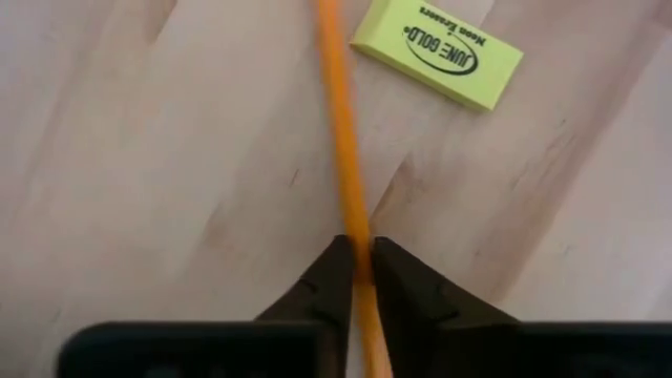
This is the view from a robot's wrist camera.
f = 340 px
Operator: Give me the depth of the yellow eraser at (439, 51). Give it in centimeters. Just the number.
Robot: 10.5
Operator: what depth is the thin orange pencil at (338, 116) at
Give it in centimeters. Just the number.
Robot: 10.8
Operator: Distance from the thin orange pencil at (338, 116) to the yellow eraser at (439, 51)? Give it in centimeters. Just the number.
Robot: 3.7
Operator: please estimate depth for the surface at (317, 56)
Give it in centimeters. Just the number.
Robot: 11.0
